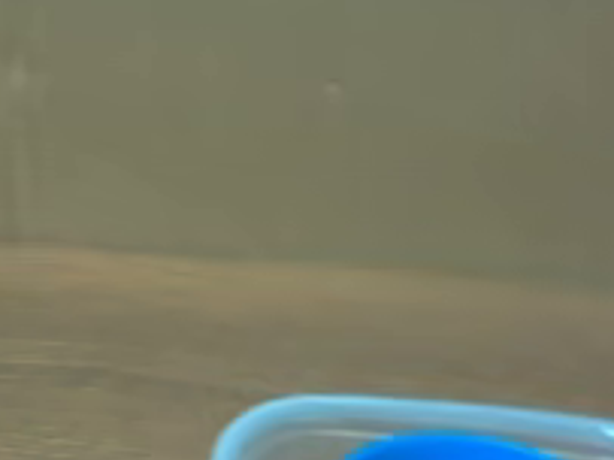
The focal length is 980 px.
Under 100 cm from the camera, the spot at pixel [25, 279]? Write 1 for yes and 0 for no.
1
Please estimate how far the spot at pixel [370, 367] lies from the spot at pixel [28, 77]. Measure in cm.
Approx. 26.9 cm
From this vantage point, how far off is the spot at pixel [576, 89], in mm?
Approx. 602 mm
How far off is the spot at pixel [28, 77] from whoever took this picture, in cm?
Approx. 59.1 cm
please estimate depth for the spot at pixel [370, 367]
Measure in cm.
Approx. 51.8 cm
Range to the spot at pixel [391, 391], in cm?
Approx. 50.0 cm
